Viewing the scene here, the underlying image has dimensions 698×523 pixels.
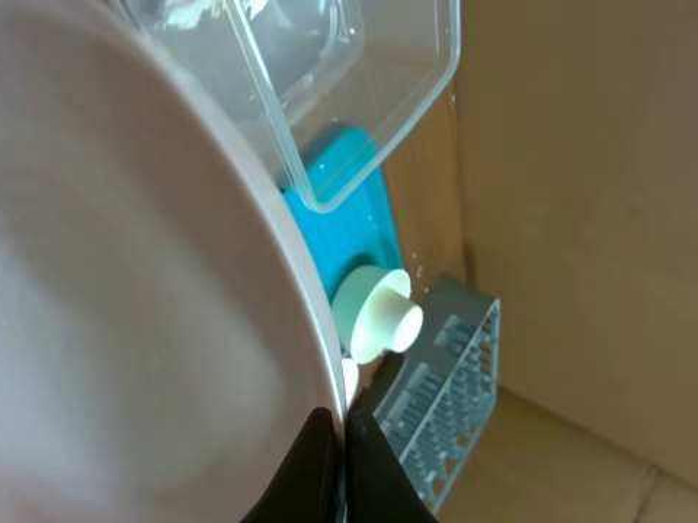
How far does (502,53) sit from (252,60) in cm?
40.7

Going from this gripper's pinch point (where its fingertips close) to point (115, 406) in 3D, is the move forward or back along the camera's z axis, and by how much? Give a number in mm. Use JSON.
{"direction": "forward", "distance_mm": 39}

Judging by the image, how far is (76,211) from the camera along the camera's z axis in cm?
11.5

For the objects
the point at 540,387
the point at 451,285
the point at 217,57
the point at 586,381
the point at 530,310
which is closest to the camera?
the point at 217,57

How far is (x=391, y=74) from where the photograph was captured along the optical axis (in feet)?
1.29

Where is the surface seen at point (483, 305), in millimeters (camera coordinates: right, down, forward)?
(216, 72, 764)

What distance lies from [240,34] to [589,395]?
3.396ft

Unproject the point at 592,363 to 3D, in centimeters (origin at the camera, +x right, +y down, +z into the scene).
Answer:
(45.7, 19.3, 89.0)

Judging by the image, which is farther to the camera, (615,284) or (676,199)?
(615,284)

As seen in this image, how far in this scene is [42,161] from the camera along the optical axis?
11.1cm

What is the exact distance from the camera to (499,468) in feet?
3.86

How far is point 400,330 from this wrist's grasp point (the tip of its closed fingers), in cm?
41.7

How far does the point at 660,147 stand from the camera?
496 mm

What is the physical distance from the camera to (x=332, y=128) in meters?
0.43

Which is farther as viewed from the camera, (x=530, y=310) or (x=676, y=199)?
(x=530, y=310)

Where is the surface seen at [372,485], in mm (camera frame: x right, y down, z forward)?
(3, 30, 63)

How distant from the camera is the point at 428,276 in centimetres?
76.8

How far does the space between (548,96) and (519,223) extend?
0.744ft

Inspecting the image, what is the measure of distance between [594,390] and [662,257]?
453 mm

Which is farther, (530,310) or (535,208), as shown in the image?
(530,310)

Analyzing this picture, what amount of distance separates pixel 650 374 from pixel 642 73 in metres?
0.56

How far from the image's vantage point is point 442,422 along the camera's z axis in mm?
854

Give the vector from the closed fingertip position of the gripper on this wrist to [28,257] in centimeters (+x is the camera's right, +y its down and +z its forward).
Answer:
(-8.4, -3.5, 3.0)

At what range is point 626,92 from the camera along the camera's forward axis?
0.48m

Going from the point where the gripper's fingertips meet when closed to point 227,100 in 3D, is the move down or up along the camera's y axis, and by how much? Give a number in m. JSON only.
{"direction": "up", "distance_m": 0.145}

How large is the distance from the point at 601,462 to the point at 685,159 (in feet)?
2.99

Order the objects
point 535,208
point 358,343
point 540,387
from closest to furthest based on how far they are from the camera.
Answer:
point 358,343 → point 535,208 → point 540,387
